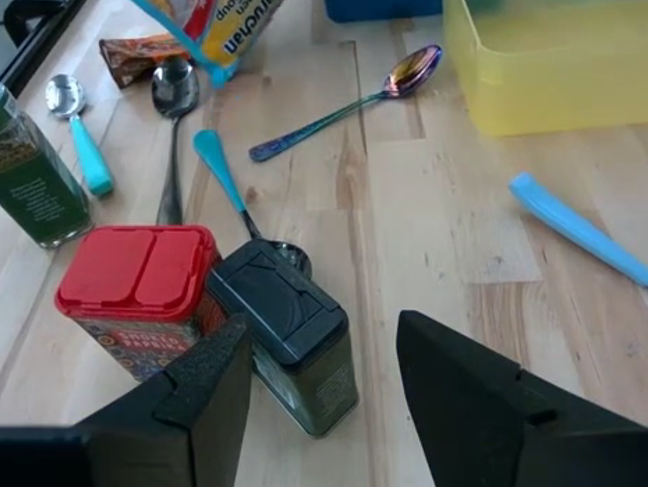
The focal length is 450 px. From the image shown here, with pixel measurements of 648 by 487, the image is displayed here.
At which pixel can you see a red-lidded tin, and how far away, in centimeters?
(137, 297), 17.5 centimeters

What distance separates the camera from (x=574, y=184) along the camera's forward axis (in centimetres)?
29.5

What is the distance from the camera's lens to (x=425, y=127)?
34.6 cm

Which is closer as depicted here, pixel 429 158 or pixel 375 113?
pixel 429 158

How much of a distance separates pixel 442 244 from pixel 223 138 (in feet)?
0.648

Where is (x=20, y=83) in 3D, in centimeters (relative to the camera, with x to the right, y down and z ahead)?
(-33.3, -17.6, 46.6)

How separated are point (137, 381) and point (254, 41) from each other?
0.319 metres

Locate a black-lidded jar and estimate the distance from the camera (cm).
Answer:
(287,338), 15.6 cm

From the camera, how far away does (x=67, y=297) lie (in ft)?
0.584

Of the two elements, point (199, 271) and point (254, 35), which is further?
point (254, 35)

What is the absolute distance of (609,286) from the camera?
249 mm

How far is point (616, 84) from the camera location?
29.3 centimetres

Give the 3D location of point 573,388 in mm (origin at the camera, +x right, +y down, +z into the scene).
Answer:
(115, 67, 218)

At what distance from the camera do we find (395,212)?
0.973ft

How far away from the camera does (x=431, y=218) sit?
291mm

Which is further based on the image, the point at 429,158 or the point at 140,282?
the point at 429,158

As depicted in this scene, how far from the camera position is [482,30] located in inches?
16.60

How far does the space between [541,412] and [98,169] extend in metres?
0.351

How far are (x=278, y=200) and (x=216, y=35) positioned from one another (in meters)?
0.180
